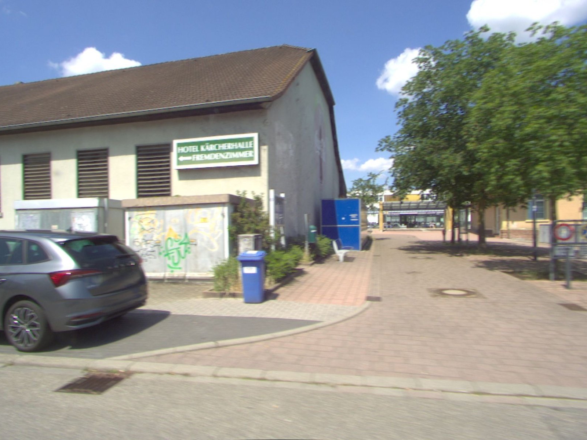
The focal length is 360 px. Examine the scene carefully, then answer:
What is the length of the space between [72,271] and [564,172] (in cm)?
971

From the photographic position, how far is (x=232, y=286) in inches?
284

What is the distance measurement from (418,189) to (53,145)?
1606cm

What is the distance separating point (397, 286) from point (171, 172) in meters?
7.68

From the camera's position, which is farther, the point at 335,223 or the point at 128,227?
the point at 335,223

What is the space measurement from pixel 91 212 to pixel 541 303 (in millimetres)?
10667

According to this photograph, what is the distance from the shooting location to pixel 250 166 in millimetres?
11024

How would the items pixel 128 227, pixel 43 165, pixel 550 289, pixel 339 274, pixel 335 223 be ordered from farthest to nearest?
pixel 335 223 > pixel 43 165 > pixel 339 274 > pixel 128 227 > pixel 550 289

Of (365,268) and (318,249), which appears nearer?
(365,268)

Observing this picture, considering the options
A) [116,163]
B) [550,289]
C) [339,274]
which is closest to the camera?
[550,289]

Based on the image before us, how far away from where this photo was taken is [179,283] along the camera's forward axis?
9.00 metres

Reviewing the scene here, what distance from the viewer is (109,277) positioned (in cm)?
482

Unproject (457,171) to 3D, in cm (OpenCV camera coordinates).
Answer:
(624, -178, 1405)

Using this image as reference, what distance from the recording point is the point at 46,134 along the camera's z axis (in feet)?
41.8

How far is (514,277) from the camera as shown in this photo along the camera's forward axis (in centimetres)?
987

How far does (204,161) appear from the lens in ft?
36.6

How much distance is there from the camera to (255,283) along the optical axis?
21.6ft

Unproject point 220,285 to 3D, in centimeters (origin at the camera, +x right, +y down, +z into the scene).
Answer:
(-147, 128, 718)

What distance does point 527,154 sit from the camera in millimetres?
9451

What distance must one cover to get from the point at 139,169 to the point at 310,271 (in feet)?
21.5

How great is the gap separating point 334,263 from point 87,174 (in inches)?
365

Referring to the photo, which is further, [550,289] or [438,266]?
[438,266]

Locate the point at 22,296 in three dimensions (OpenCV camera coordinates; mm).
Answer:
(-3571, 962, 4579)
